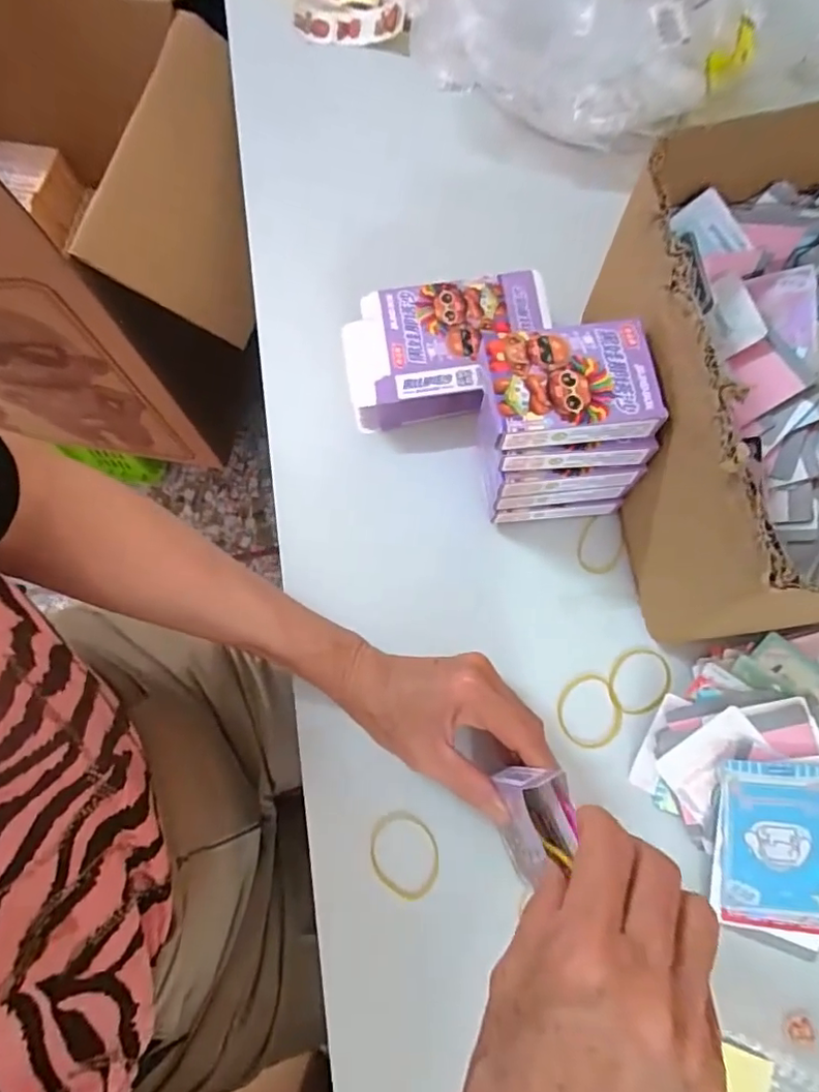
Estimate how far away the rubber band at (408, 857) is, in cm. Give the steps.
Endpoints: (405, 812), (405, 901)
True span ≈ 5.6 cm
Apparent span = 901 − 812 = 89 px
Focal length ≈ 580 px
Depth = focal length × true span ÷ apparent span = 580 × 5.6 ÷ 89 = 36.5 cm
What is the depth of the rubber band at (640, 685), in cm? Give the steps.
Endpoints: (640, 647), (640, 715)
True span ≈ 4.6 cm
Apparent span = 715 − 647 = 68 px
Depth = focal length × true span ÷ apparent span = 580 × 4.6 ÷ 68 = 39.2 cm
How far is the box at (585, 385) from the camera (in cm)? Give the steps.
Endpoints: (483, 393), (657, 376)
True span ≈ 9.9 cm
Apparent span = √((657 − 483)² + (393 − 376)²) = 175 px
Depth = focal length × true span ÷ apparent span = 580 × 9.9 ÷ 175 = 32.8 cm
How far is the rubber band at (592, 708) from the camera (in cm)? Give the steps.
Endpoints: (590, 672), (590, 749)
True span ≈ 5.0 cm
Apparent span = 749 − 672 = 77 px
Depth = focal length × true span ÷ apparent span = 580 × 5.0 ÷ 77 = 37.7 cm
